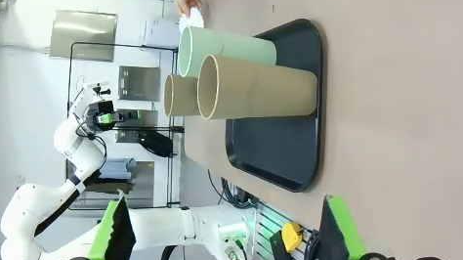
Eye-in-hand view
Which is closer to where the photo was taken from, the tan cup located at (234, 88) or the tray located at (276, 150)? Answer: the tan cup
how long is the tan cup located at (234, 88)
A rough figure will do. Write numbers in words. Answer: one hundred sixty-eight millimetres
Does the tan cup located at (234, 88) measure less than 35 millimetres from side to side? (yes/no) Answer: no
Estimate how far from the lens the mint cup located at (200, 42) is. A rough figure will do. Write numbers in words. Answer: five hundred forty-six millimetres
